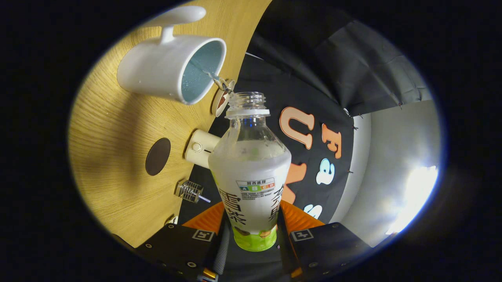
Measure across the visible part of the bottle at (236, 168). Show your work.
True size ≈ 5.2 cm
Endpoints: (208, 163), (286, 177)
Apparent size = √((286 - 208)² + (177 - 163)²) = 79 px
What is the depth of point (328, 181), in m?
0.87
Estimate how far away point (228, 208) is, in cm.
9.2
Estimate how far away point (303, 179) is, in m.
0.78
